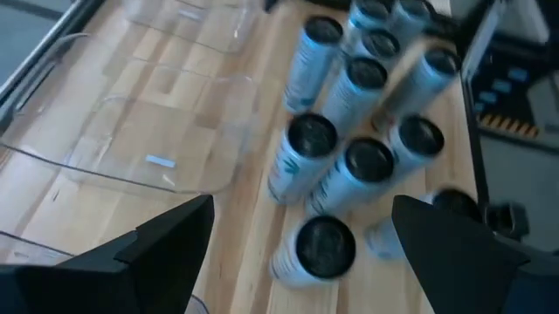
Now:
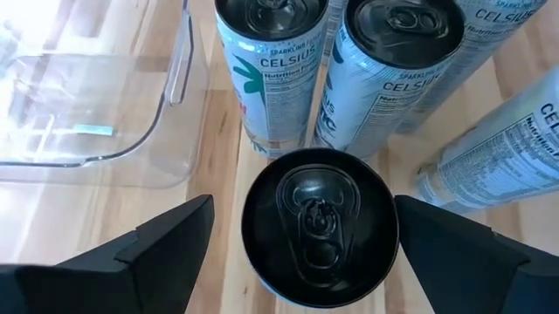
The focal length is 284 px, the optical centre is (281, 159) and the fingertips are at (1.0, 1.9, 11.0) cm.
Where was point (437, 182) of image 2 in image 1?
[378, 238]
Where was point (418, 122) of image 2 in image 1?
[373, 199]
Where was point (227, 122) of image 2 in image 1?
[252, 173]
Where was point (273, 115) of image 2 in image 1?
[294, 185]
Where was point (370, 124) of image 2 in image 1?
[347, 200]
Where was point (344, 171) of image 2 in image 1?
[337, 227]
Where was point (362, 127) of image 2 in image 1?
[342, 201]
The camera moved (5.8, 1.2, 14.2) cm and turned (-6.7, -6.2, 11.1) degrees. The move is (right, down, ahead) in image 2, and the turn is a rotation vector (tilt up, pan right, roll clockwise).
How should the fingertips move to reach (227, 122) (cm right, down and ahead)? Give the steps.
In image 1: (252, 173)
Lens distortion: small
Without the rotation = (252, 173) rotated by (6.7, 6.2, -11.1) degrees = (283, 142)
Disparity in x = 283 - 227 = 56 px
Pixels from centre = 283 - 281 = 2 px
Depth = (focal length * move right - pixels from centre * move ahead) / disparity = (284 * 5.8 - 2 * 14.2) / 56 = (1647.2 - 28.4) / 56 = 1618.8 / 56 = 28.9 cm
Right of the camera = (x - centre x) * depth / focal length = (227 - 281) * 28.9 / 284 = -5.5 cm
Down from the camera = (y - centre y) * depth / focal length = (122 - 159) * 28.9 / 284 = -3.8 cm
From the fingertips = (right, down, depth) - fingertips = (-5.5, -3.8, 28.9) - (1.0, 1.9, 11.0) = (-6.5, -5.7, 17.9) cm
Is that point where the fingertips would close? no
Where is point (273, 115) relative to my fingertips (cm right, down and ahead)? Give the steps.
In image 1: (294, 185)
Lens distortion: small
Without the rotation = (294, 185) rotated by (6.7, 6.2, -11.1) degrees = (326, 146)
Disparity in x = 326 - 273 = 53 px
Pixels from centre = 326 - 281 = 45 px
Depth = (focal length * move right - pixels from centre * move ahead) / disparity = (284 * 5.8 - 45 * 14.2) / 53 = (1647.2 - 639) / 53 = 1008.2 / 53 = 19.0 cm
Right of the camera = (x - centre x) * depth / focal length = (273 - 281) * 19.0 / 284 = -0.5 cm
Down from the camera = (y - centre y) * depth / focal length = (115 - 159) * 19.0 / 284 = -2.9 cm
From the fingertips = (right, down, depth) - fingertips = (-0.5, -2.9, 19.0) - (1.0, 1.9, 11.0) = (-1.5, -4.8, 8.0) cm
Is that point where the fingertips would close? no
